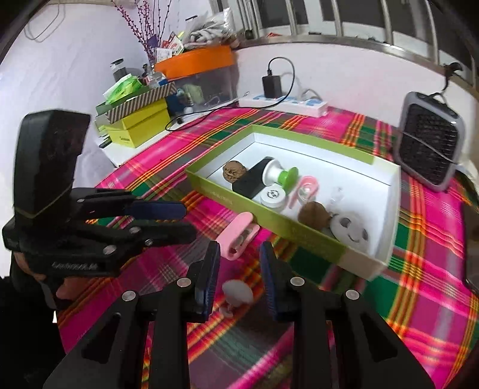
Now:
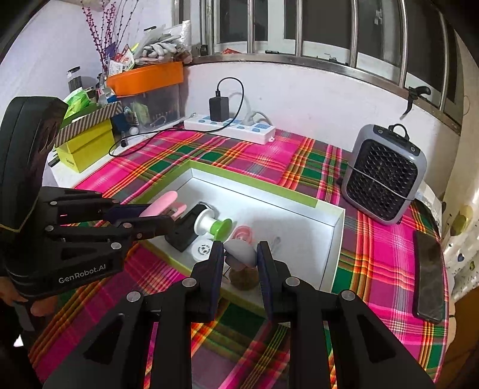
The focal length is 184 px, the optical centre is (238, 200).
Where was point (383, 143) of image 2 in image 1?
[425, 107]
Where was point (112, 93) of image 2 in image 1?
[163, 77]
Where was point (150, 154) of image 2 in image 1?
[209, 127]
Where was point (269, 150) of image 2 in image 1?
[324, 122]
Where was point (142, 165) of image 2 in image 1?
[201, 136]
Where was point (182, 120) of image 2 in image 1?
[235, 100]
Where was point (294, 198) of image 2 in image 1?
[352, 155]
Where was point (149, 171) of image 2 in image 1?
[210, 140]
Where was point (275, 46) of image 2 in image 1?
[316, 28]
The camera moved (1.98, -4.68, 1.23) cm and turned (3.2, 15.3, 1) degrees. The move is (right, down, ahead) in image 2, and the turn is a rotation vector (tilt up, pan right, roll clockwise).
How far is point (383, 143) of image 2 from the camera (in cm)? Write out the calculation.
Match in image 1: (425, 107)
Lens distortion: too large to triangulate
Estimated depth: about 17.6 cm
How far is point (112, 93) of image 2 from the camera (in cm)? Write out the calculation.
Match in image 1: (163, 77)
Lens distortion: too large to triangulate
Estimated depth: about 42.8 cm
